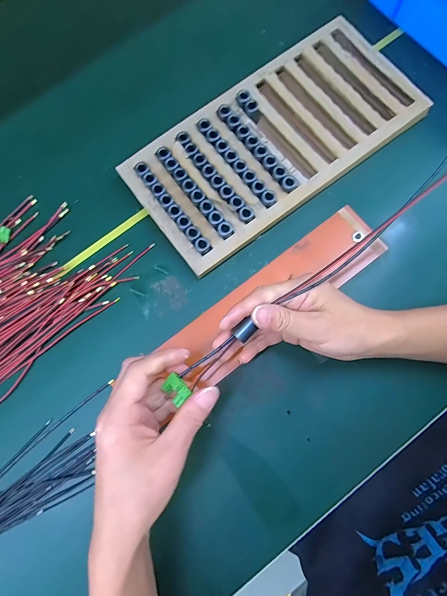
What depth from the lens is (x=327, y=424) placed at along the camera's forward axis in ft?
1.21

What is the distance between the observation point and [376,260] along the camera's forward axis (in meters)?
0.40

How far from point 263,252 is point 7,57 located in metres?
0.58

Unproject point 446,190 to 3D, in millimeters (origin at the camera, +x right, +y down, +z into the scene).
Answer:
(284, -137, 428)

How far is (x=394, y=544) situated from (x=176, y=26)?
2.058 feet

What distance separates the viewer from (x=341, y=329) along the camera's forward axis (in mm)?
288

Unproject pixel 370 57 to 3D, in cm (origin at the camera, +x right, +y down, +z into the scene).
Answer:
(18.4, -30.1, 42.0)

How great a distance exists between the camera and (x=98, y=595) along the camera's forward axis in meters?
0.25

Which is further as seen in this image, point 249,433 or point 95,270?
point 95,270

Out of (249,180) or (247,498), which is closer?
(247,498)

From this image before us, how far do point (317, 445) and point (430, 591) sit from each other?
0.15 metres

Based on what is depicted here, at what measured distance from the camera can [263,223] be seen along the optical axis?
1.290 ft

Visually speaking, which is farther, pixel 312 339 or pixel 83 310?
pixel 83 310

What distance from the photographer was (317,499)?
1.140ft

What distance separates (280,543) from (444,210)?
43.7cm

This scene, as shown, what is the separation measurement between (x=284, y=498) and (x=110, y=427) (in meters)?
0.21

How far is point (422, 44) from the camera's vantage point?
43.5cm

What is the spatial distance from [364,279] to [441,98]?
0.24 metres

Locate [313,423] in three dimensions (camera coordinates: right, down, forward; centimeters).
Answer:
(9.9, 13.8, 37.0)

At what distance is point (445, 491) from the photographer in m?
0.32

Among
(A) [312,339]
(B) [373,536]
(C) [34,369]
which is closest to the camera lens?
(A) [312,339]

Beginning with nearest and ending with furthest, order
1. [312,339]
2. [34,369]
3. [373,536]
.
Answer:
[312,339]
[373,536]
[34,369]

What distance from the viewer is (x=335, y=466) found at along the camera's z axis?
0.36 metres
